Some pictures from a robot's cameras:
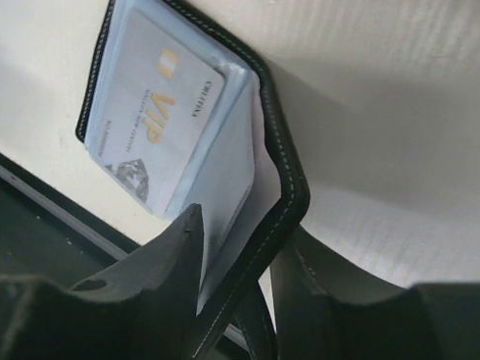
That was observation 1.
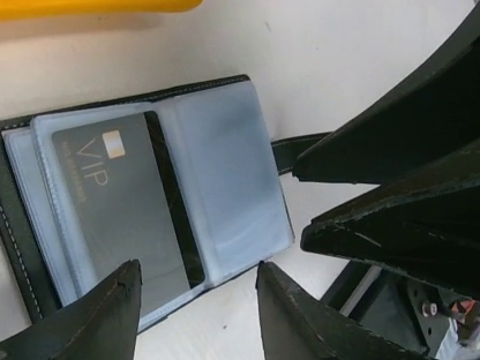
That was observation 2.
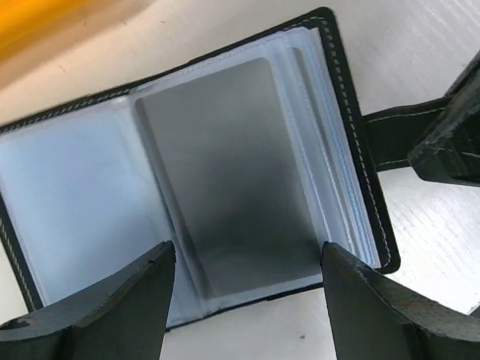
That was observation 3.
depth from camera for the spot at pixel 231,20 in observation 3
16.8 centimeters

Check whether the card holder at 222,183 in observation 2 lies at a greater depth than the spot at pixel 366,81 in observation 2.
no

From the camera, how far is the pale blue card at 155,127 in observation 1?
17.9 centimeters

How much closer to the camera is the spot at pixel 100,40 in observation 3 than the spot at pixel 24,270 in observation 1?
17.4 centimeters

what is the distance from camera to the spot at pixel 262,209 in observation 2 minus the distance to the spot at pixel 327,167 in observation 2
3.8 centimeters

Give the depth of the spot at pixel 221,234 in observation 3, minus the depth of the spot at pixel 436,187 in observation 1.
2.2 centimeters

